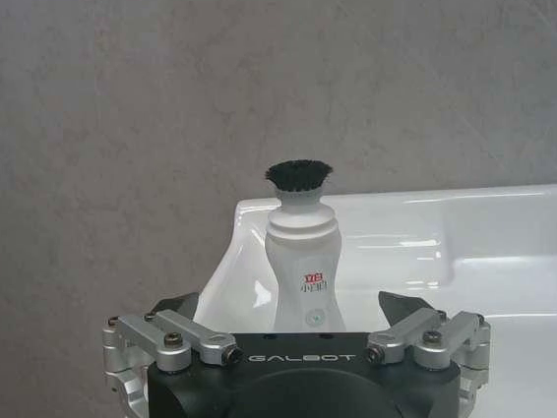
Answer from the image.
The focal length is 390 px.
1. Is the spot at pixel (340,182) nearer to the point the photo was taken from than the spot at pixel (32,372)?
Yes.
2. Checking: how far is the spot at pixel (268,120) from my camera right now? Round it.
41 cm.
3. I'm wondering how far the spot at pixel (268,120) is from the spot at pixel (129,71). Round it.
16 cm.
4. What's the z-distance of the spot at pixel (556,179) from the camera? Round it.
39 cm.
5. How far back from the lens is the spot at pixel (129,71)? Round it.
41 cm.
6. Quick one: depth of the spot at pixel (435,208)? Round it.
39 cm.
